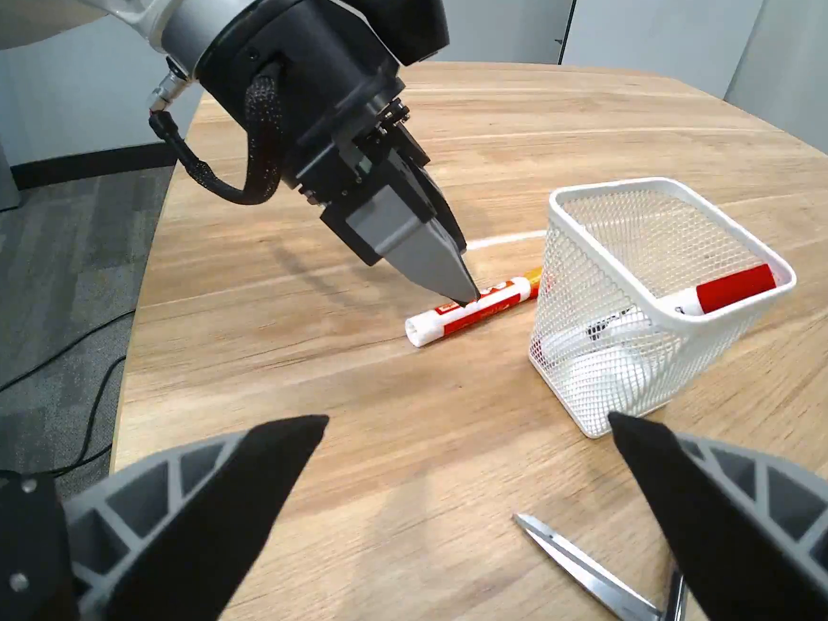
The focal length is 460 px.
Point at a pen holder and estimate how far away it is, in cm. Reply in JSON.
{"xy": [627, 244], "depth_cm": 26.4}
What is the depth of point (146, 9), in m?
0.168
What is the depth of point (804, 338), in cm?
34.7
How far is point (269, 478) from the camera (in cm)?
9.1
